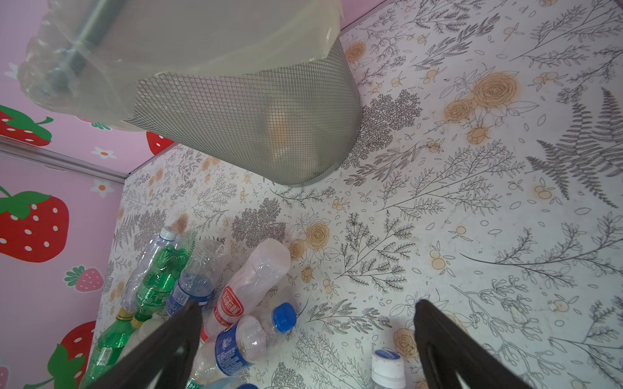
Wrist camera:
1. Which one's further back, point <91, 91> or point <127, 351>?
Point <127, 351>.
2. am i right that point <533, 321> is further from camera than point <105, 63>
Answer yes or no.
Yes.
3. From the camera, how far is point <186, 291>?
0.365 m.
4. camera to point <104, 87> distance pls
0.130 m.
5. Please compute the straight-line distance between point <533, 321> and point <186, 291>.
0.444 m.
6. For this image, determine the depth of point <65, 158>.
0.680 m.
7. Estimate how far point <91, 91> lies from point <65, 158> in the physical scene.
0.834 m.
8. In the actual world, point <127, 351> is how far from point <105, 63>?
0.507 m.
